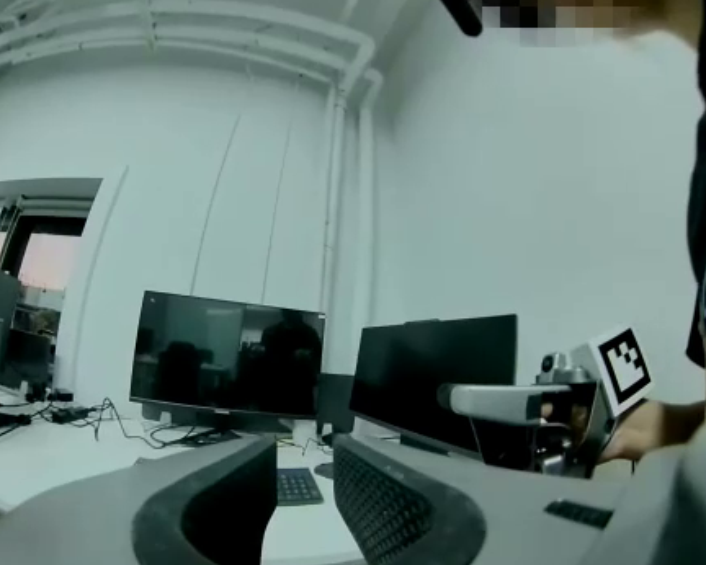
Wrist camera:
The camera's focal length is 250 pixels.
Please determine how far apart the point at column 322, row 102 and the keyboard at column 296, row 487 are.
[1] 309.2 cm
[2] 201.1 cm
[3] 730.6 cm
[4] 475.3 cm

2

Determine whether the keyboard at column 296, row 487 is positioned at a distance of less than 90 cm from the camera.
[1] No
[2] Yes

2

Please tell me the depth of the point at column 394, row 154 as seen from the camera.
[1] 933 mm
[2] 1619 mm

2

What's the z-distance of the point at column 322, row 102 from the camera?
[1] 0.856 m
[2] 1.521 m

2

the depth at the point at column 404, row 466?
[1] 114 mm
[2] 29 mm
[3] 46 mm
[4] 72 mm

4

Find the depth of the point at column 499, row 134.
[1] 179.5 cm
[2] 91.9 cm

2

